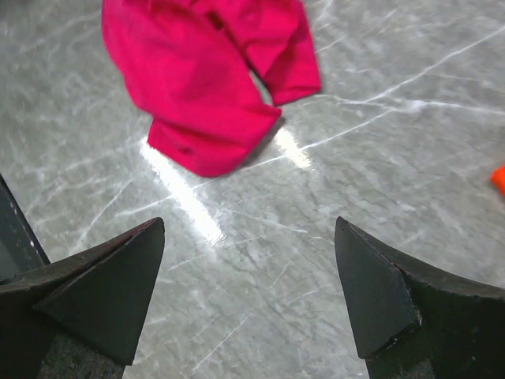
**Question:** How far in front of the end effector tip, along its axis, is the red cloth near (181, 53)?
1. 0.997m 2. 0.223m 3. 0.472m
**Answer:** 2

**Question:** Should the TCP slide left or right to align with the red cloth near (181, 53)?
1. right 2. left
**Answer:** 2

